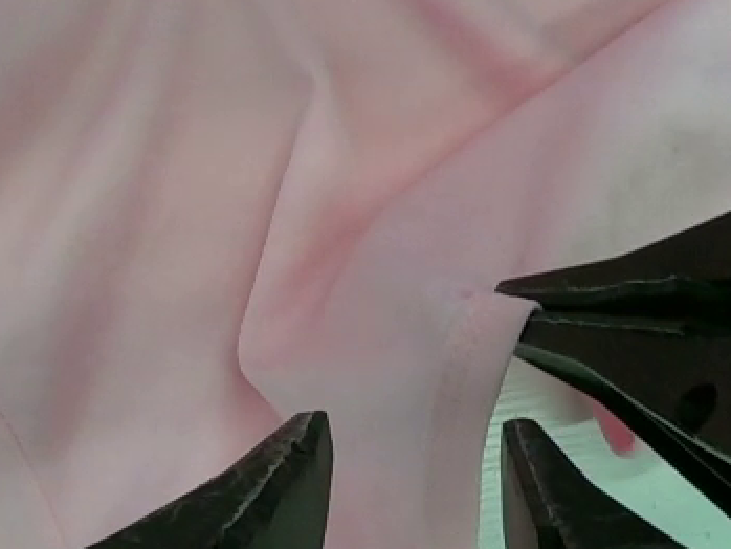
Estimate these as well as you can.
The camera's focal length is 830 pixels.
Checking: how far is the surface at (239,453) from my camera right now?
about 263 mm
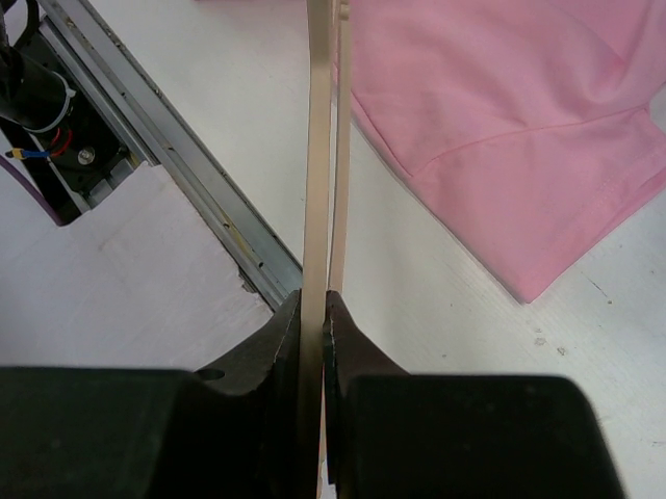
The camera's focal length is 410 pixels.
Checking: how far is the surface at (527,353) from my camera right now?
about 292 mm
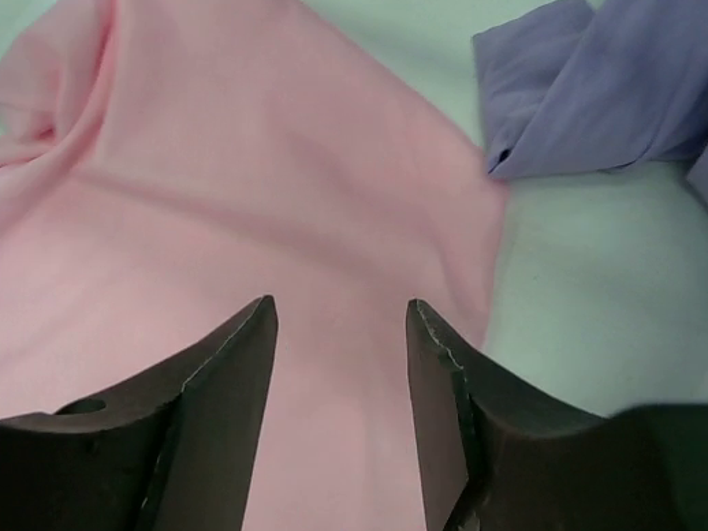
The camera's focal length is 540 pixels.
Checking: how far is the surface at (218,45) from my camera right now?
about 415 mm
